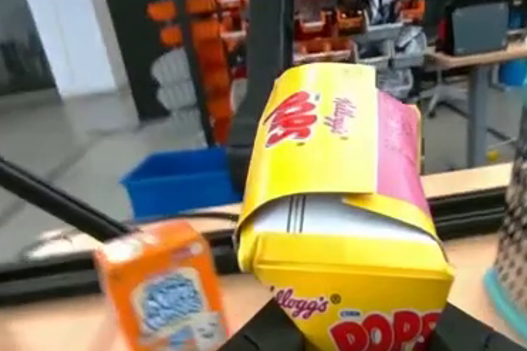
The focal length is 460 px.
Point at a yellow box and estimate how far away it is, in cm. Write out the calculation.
Position in the image: (338, 246)
Edges: (265, 282), (440, 245)
Size in pixels = sqrt((440 - 265)**2 + (282 - 245)**2) = 179 px
Actual size ~ 3.0 cm
Distance from the camera = focal length * actual size / size in pixels = 460 * 3.0 / 179 = 7.7 cm
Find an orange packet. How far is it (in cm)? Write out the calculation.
Position in the image: (155, 263)
Edges: (117, 316), (215, 273)
Size in pixels = sqrt((215 - 117)**2 + (316 - 273)**2) = 107 px
Actual size ~ 7.4 cm
Distance from the camera = focal length * actual size / size in pixels = 460 * 7.4 / 107 = 31.8 cm
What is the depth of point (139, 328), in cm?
32.8
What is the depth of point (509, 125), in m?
3.251
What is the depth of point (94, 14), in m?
4.496
